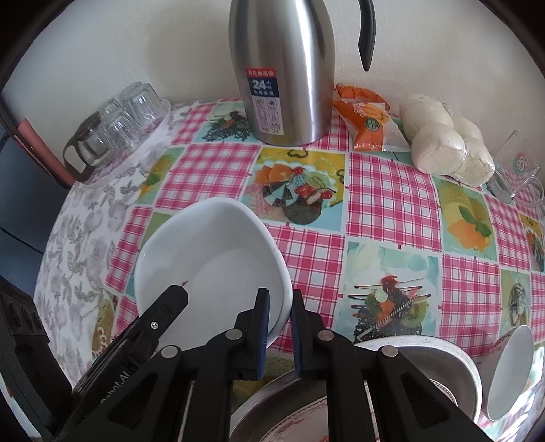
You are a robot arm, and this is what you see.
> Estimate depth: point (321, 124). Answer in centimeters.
approximately 24.8 centimeters
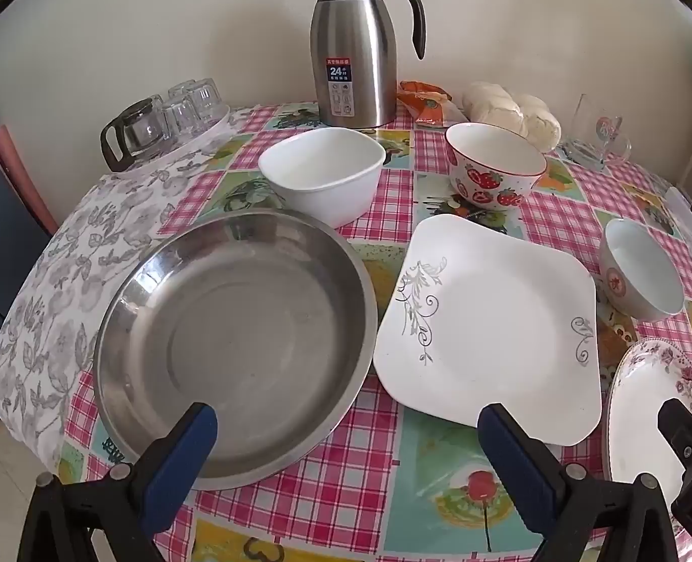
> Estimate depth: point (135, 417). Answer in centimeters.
approximately 17.9 centimeters
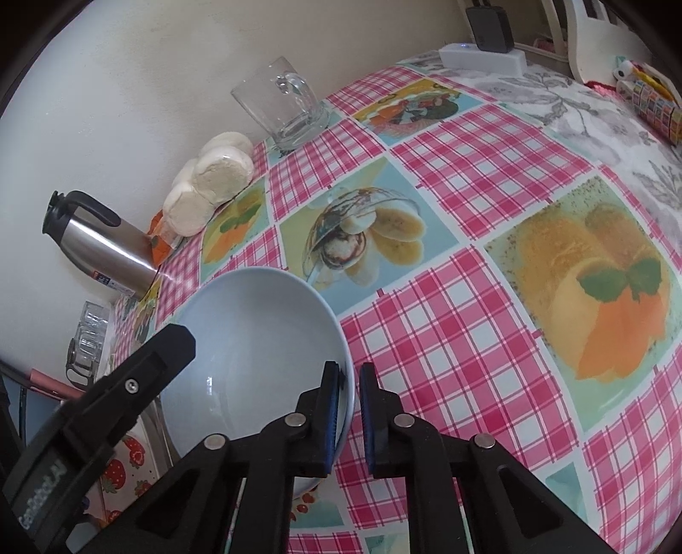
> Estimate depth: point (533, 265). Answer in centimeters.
approximately 11.3 centimeters
